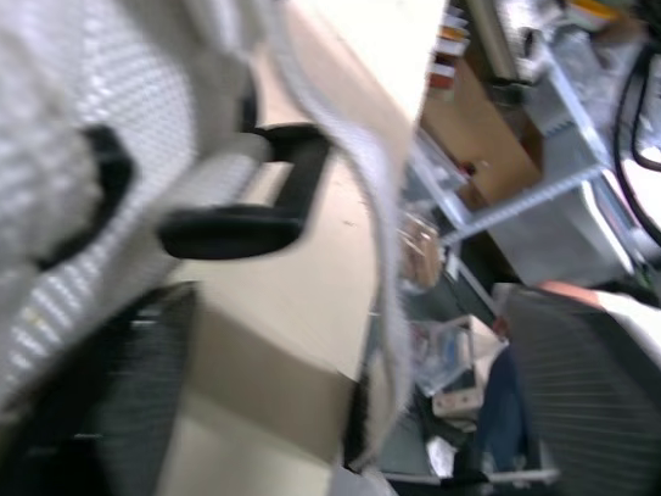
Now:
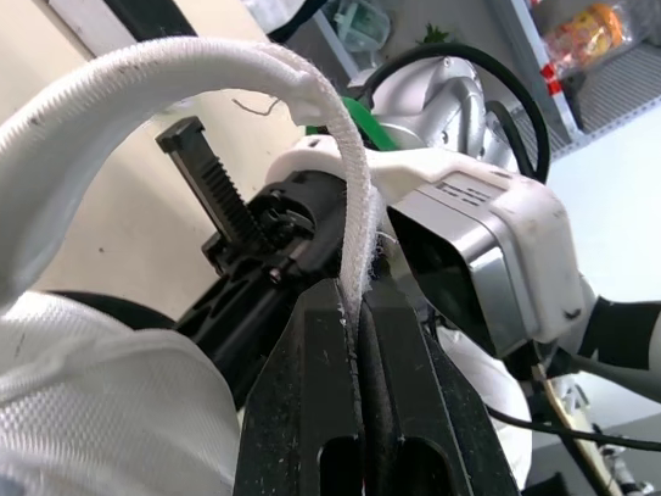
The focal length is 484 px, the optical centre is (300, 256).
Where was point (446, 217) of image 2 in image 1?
out of view
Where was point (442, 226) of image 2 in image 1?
out of view
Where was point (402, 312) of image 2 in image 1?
on the gripper
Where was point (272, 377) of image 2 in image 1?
on the gripper
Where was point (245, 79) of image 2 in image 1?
moved
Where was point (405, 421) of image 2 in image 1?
on the gripper
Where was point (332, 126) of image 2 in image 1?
moved
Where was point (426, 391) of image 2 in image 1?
on the gripper
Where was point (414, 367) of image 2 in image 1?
on the gripper
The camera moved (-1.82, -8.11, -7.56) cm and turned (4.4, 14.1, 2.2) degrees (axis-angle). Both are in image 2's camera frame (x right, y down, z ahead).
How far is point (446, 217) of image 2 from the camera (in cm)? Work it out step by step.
In image 1: out of view, so can't triangulate
Depth by eye ≈ 12.0 cm
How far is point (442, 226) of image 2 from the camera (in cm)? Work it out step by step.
In image 1: out of view, so can't triangulate
Depth by eye ≈ 11.8 cm
